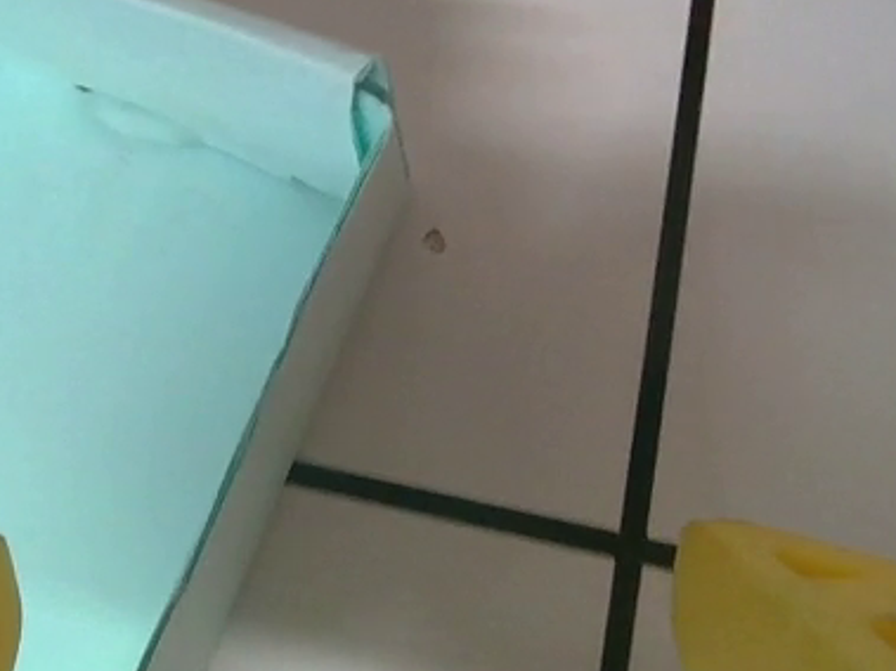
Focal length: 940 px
<question>Which way, and how far, should the hand shift sideways to be centered on the paper box at 17,369? Use millimetres. Digits only. Use signs: + is right.</question>
<answer>-55</answer>
<question>Along the direction of approach, how far does the paper box at 17,369 lie ahead of the tips? Use millimetres. Digits only.</question>
<answer>67</answer>
